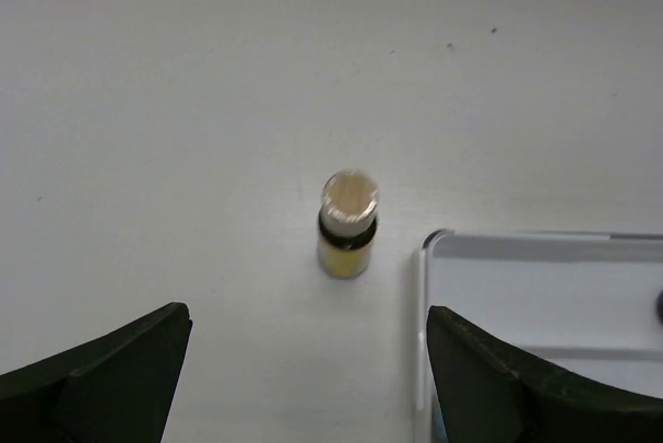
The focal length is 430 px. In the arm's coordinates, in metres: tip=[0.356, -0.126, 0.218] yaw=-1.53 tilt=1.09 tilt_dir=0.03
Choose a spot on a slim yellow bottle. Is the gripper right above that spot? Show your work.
Slim yellow bottle: pixel (347, 224)
Going straight down, the gripper lands at: (313, 339)
Gap right in the picture ~ 0.019 m
Gap up in the picture ~ 0.051 m
Picture right, in the arm's axes = (cos(yaw), sin(yaw)) = (cos(-1.53), sin(-1.53)) = (0.041, -0.999)
Picture up, in the arm's axes = (-sin(yaw), cos(yaw)) = (0.999, 0.041)
Move = gap right * picture right + gap up * picture up = 0.019 * (0.041, -0.999) + 0.051 * (0.999, 0.041) = (0.052, -0.017) m
Target = tip + move = (0.356, -0.126) + (0.052, -0.017) = (0.408, -0.143) m
Length of the move = sqrt(0.052**2 + (-0.017)**2) = 0.055 m
Lined up (within 0.02 m)? 0.055 >= 0.02, so no
